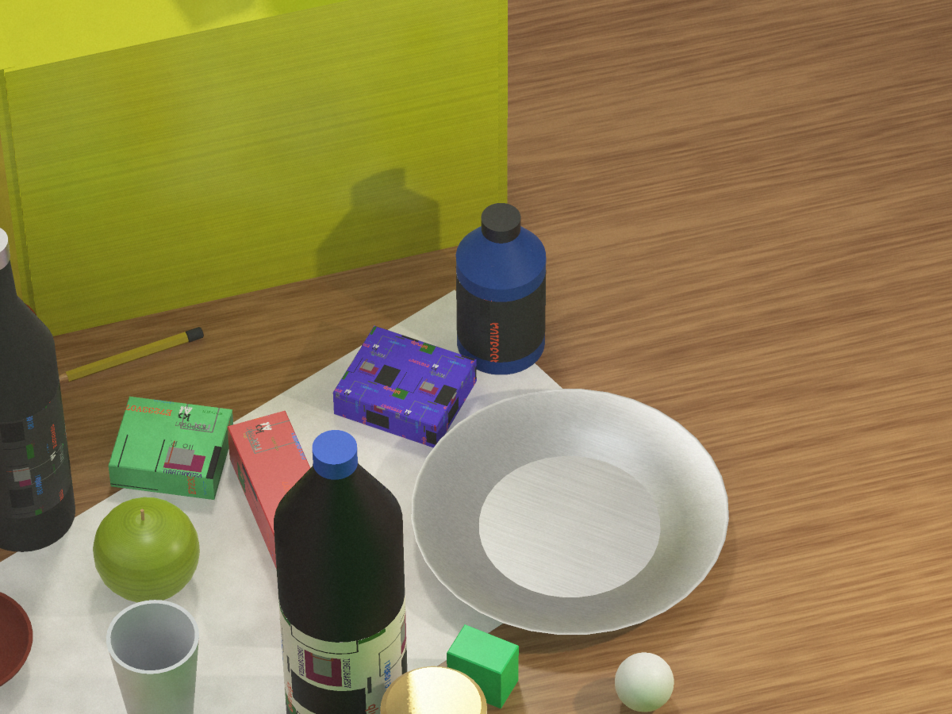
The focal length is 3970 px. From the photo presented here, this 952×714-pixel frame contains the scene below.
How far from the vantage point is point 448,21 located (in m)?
2.993

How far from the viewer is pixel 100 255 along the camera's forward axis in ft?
10.065

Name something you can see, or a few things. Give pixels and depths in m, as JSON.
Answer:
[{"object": "pencil", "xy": [132, 355], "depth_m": 3.095}, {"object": "bottle", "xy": [500, 293], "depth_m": 3.020}]

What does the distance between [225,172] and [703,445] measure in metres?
0.422

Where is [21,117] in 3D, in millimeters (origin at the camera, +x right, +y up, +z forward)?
(-337, 177, 2936)

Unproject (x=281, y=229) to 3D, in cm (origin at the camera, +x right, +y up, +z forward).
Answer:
(-15.3, 10.0, 310.7)

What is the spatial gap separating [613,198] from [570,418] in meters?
0.251

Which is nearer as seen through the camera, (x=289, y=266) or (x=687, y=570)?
(x=687, y=570)

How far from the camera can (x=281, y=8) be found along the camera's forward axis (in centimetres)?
294.1

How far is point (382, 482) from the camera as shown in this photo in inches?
118.84

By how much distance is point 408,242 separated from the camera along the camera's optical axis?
3.161 meters

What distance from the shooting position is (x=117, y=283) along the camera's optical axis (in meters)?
3.097

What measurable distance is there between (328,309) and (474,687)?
481mm

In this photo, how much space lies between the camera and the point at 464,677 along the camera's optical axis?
9.054 feet

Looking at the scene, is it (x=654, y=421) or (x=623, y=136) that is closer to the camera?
(x=654, y=421)

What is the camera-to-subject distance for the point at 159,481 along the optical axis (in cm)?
300.1

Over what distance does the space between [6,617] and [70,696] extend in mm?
82

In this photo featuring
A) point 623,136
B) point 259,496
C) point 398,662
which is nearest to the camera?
point 398,662
